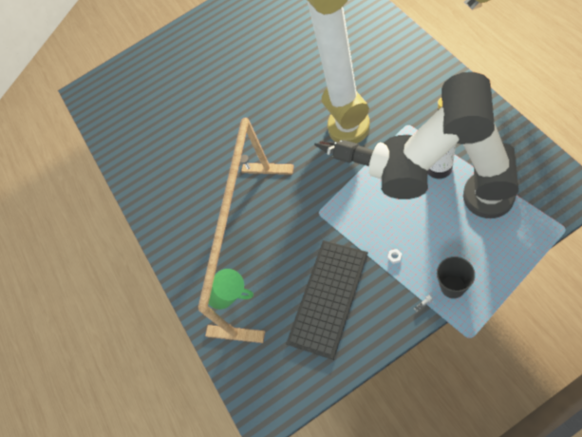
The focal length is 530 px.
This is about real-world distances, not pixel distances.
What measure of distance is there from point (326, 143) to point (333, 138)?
0.33m

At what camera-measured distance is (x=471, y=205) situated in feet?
4.61

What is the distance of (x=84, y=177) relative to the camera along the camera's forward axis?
8.988ft

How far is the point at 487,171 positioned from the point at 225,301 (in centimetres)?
69.2

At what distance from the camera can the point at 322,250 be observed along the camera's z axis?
145.8 cm

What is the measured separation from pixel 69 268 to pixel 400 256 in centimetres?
173.9

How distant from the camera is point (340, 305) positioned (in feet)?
4.52

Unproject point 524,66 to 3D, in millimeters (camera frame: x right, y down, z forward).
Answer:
(1111, -724, 2491)

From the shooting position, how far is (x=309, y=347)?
4.427ft

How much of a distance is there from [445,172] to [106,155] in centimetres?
109.5

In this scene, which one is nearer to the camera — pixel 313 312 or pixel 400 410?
pixel 313 312

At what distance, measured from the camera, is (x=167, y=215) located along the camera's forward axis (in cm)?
162.9

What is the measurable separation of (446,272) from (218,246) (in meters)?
0.58

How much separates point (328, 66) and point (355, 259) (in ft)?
1.67

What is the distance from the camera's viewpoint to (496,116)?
1546mm

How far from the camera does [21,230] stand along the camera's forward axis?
2672 mm

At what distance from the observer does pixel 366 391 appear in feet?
6.58

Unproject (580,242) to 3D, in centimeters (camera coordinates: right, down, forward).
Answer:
(115.1, 9.6, 208.1)

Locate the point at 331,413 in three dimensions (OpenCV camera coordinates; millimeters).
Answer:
(155, 734, 1998)
